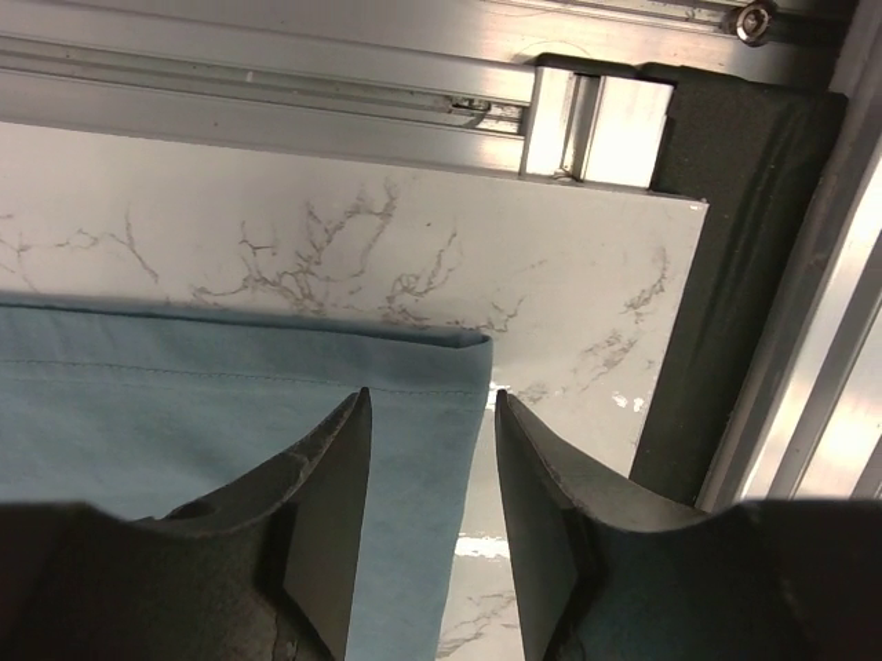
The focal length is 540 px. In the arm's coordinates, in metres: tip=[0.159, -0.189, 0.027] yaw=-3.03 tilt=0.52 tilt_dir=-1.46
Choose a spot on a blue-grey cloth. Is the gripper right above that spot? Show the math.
Blue-grey cloth: pixel (135, 412)
Spot straight below the gripper: (432, 384)
Offset right in the image ≈ -0.093 m
Offset up in the image ≈ -0.010 m
Image right, in the arm's axes = (cos(yaw), sin(yaw)) = (cos(-3.03), sin(-3.03)) = (-0.994, -0.111)
Image up, in the arm's axes = (-sin(yaw), cos(yaw)) = (0.111, -0.994)
Move = offset right · image right + offset up · image up = -0.093 · (-0.994, -0.111) + (-0.010) · (0.111, -0.994) = (0.091, 0.020) m
New position = tip + move = (0.159, -0.189) + (0.091, 0.020) = (0.250, -0.169) m
Distance to move = √(0.091² + 0.020²) = 0.093 m
Lined up (within 0.02 m)? 0.093 ≥ 0.02, so no
